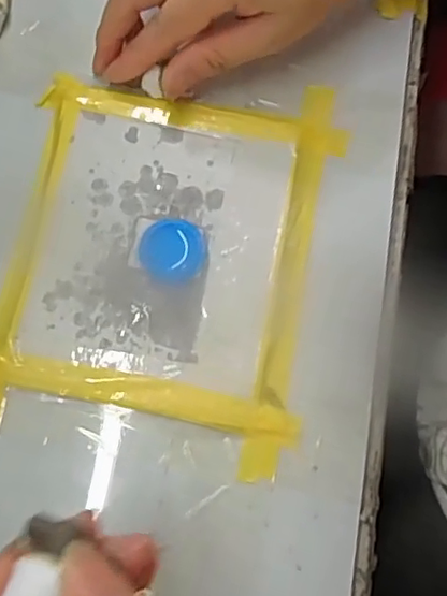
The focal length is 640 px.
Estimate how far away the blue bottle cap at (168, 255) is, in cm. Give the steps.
Edge pixels: (137, 250), (207, 250)
Real span ~ 3.2 cm
Span in the image = 207 - 137 = 70 px
Depth = focal length * real span / span in the image = 640 * 3.2 / 70 = 29.3 cm
